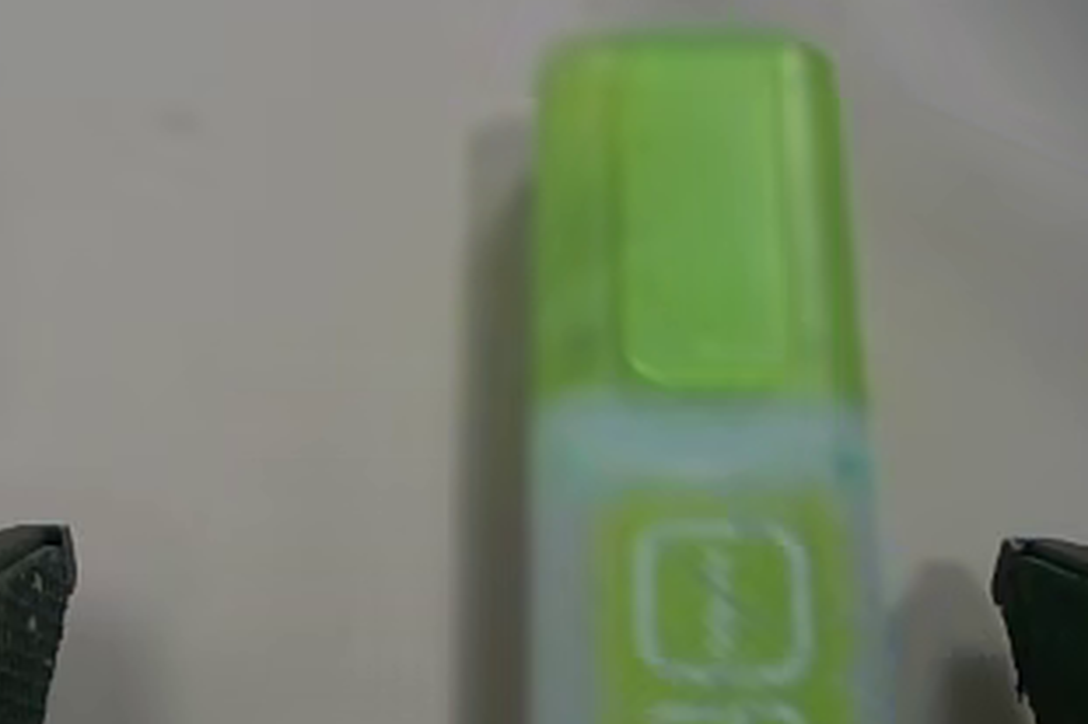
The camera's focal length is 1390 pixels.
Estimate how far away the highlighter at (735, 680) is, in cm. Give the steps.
True size ≈ 2.1 cm
Endpoints: (530, 680), (886, 680)
Size in the image = 886 − 530 = 356 px
Depth = focal length × true size ÷ size in the image = 1390 × 2.1 ÷ 356 = 8.2 cm
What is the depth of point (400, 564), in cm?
10.8
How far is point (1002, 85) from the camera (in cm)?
12.0
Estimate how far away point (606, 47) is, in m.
0.099
